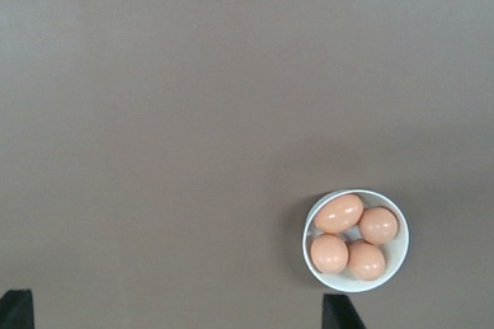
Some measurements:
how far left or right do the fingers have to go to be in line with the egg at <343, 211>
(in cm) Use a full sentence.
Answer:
The lateral offset of the egg at <343, 211> from the gripper fingertips is 15.7 centimeters right.
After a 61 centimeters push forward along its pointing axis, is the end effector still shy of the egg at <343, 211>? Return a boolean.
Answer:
False
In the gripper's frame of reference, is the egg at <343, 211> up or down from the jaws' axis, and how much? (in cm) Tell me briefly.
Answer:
You'd move 7.9 centimeters down.
